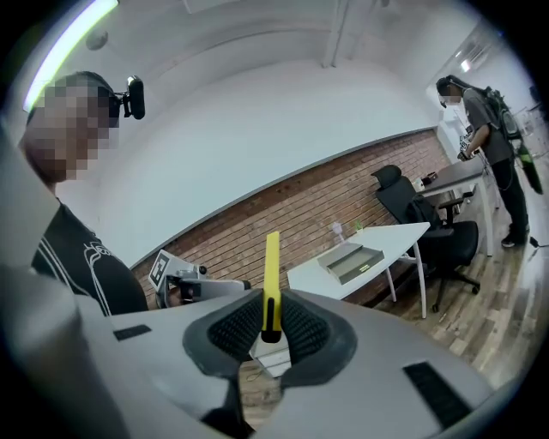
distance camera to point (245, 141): 96.2 cm
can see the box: true
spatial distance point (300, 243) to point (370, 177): 92.9 cm
